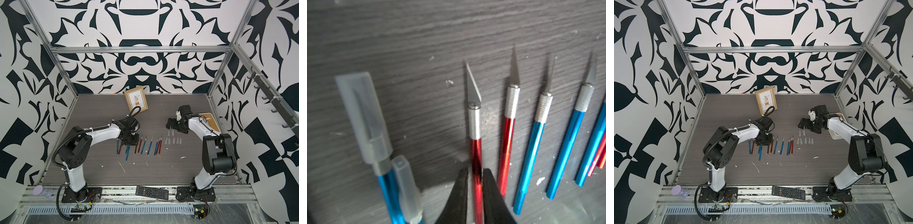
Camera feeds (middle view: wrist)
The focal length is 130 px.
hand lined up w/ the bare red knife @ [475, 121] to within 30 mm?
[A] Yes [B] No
B
